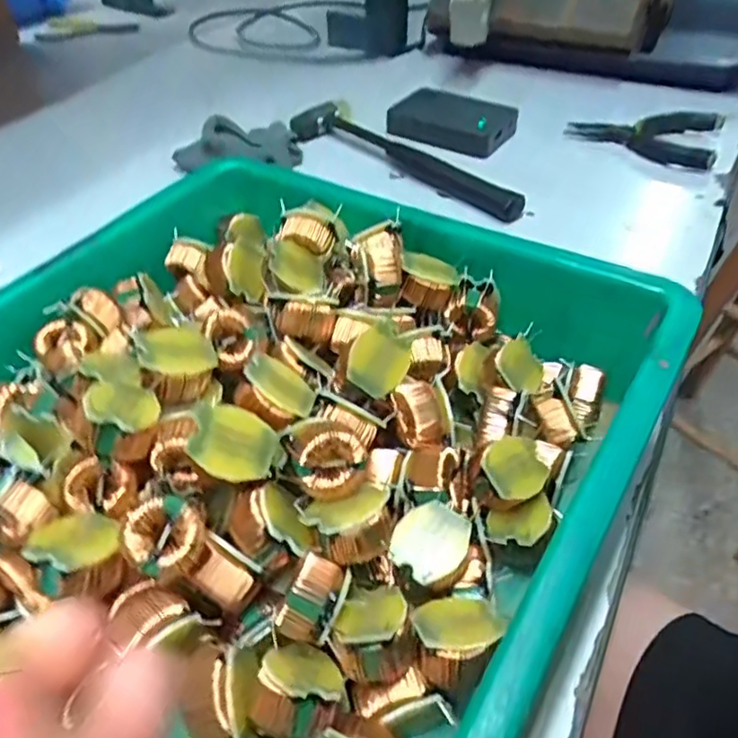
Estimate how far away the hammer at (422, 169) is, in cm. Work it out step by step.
Opposite edges: (296, 114), (525, 204)
True size parallel to the image plane ≈ 20.7 cm
Apparent size = sqrt((525 - 296)^2 + (204 - 114)^2) = 246 px
Focal length ≈ 620 px
Depth = focal length * true size / apparent size = 620 * 20.7 / 246 = 52.2 cm
